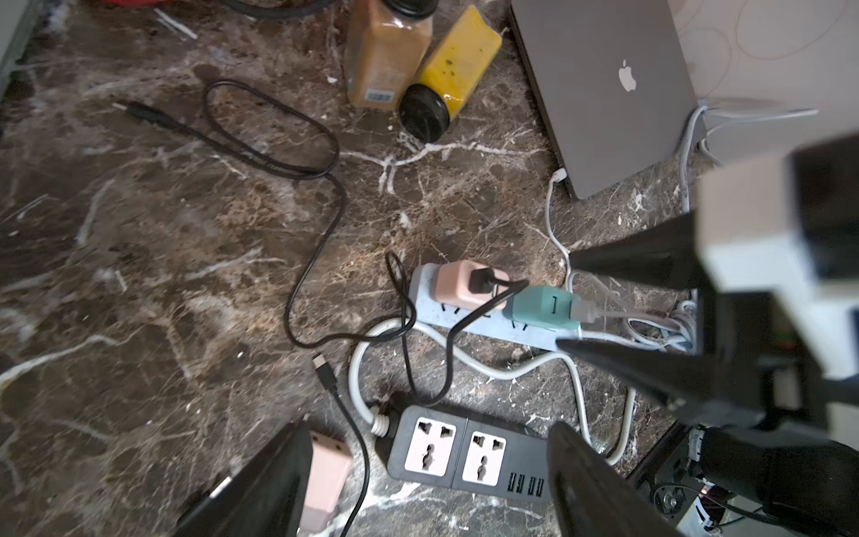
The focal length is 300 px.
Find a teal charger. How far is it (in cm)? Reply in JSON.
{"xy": [541, 304], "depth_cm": 21.9}
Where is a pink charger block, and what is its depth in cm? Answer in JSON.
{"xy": [451, 293], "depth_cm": 19.9}
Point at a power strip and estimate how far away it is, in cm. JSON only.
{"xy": [445, 450], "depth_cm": 22.6}
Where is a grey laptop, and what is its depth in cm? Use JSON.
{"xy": [601, 51], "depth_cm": 36.6}
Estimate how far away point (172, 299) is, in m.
0.193
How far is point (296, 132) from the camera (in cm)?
23.2
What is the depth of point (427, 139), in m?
0.267
